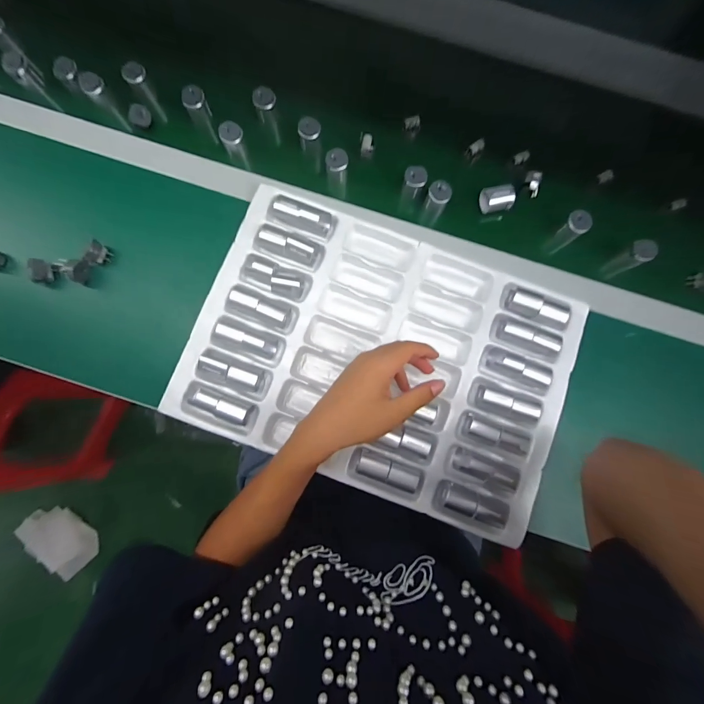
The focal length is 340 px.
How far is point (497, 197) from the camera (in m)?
0.459
